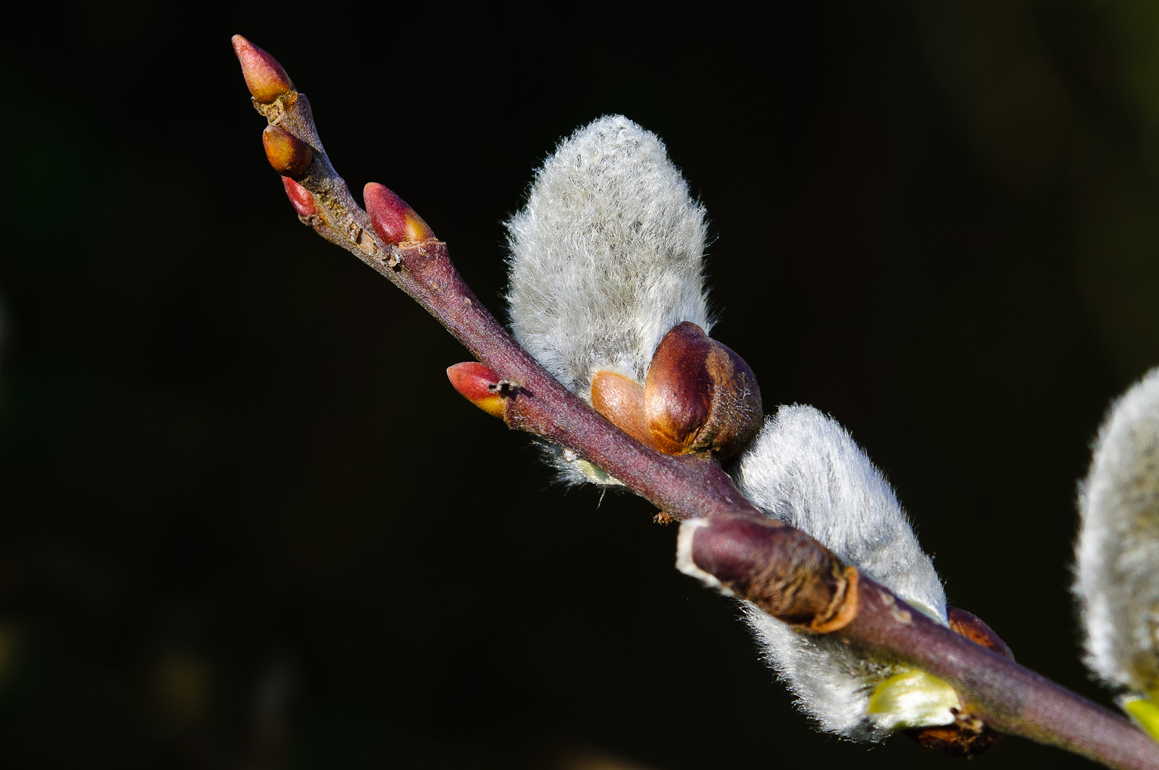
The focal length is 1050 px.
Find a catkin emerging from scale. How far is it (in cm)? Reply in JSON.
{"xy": [605, 258], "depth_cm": 6.5}
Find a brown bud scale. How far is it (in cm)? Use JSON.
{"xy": [778, 571], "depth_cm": 4.9}
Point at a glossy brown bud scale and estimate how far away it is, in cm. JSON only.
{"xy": [700, 395], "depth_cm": 6.0}
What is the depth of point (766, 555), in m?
0.05
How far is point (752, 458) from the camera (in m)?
0.06
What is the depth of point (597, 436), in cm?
5.7
